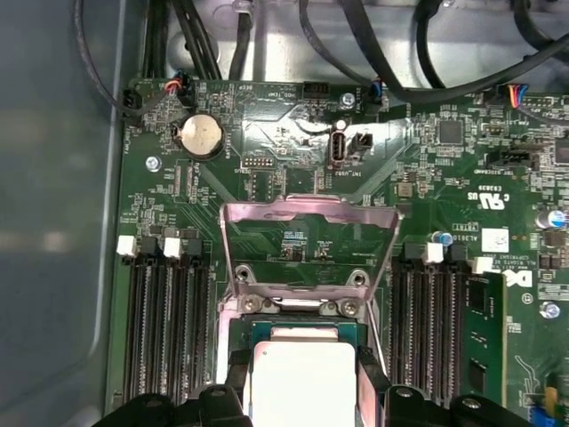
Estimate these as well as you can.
In the comparison between pixel (332, 164) and the cpu near (297, 387), the closer to the camera is the cpu near (297, 387).
The distance between the lens and pixel (57, 246) is 13.1cm.
Pixel (50, 406) is at a depth of 13.0cm.
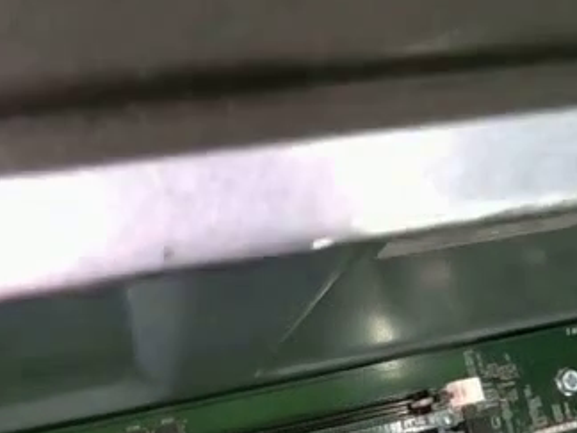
In the comparison between pixel (479, 357) and pixel (200, 141), the closer to the camera is pixel (200, 141).
The distance between the lens and the case wall near (273, 212) is 4.0cm.
Pixel (426, 414) is at a depth of 18.3cm.
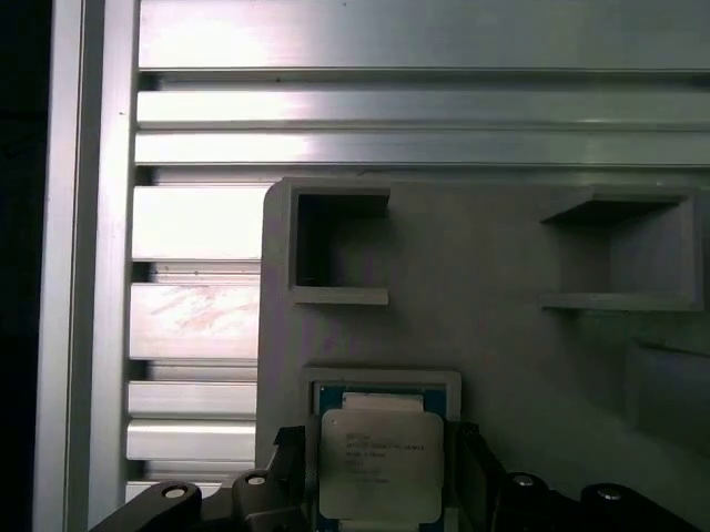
In the comparison between the cpu near (379, 467) and pixel (104, 226), the closer to the camera is the cpu near (379, 467).
The distance between the lens and pixel (465, 21) is 18.1cm.
Pixel (160, 39) is at a depth of 18.3cm.
